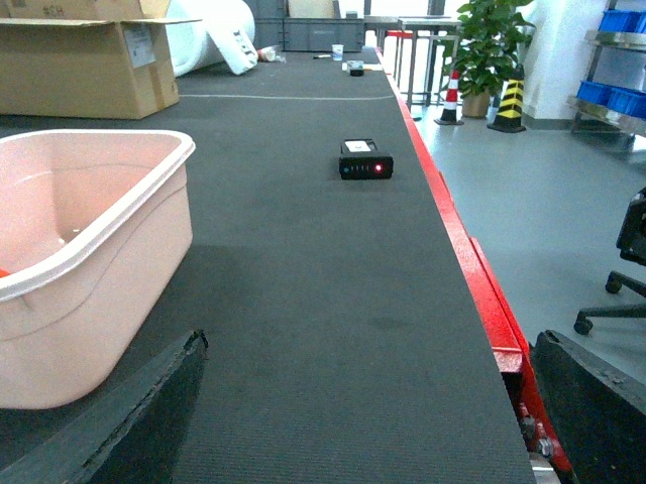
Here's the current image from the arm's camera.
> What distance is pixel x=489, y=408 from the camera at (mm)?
Around 335 mm
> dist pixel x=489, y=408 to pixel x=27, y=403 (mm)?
Around 366 mm
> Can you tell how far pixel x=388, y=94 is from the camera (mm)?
Around 1499 mm
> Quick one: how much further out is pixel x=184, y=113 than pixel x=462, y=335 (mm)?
Around 828 mm
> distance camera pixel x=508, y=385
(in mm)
Around 378 mm
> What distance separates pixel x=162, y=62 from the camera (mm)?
Around 1247 mm
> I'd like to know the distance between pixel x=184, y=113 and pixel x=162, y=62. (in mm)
Around 181 mm
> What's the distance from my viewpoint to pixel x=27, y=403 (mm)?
Around 308 mm
